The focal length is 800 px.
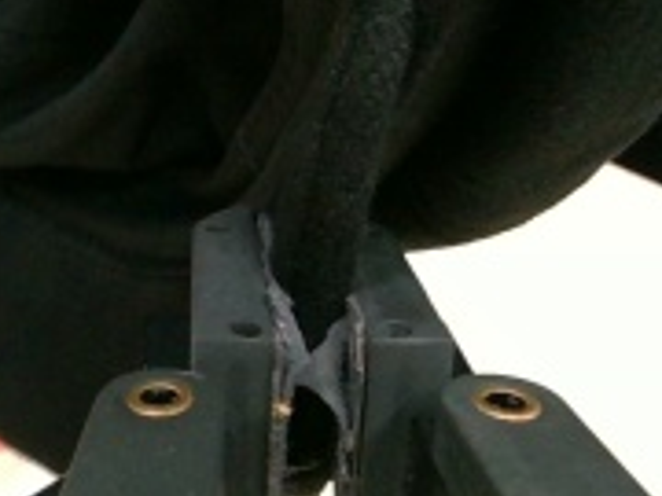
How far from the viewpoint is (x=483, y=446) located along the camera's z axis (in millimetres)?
69

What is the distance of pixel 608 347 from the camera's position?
1.171ft

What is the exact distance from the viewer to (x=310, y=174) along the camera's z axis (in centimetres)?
8.5

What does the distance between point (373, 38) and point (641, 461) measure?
0.28 meters

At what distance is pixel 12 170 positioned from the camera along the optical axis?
17.7 centimetres

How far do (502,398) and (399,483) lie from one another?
1.6 cm

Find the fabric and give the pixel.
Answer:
[178, 20]

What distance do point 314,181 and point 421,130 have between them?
14mm

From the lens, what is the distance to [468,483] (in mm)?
70

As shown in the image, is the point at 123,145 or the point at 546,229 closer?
the point at 123,145

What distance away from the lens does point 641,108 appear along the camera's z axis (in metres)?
0.08

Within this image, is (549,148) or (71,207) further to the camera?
(71,207)

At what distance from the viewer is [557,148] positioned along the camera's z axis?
0.288 ft

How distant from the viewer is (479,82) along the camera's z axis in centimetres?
8.6

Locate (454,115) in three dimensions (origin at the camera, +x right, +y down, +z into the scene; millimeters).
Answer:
(13, -15, 91)

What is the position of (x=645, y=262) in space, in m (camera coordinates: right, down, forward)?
(0.150, 0.007, 0.410)
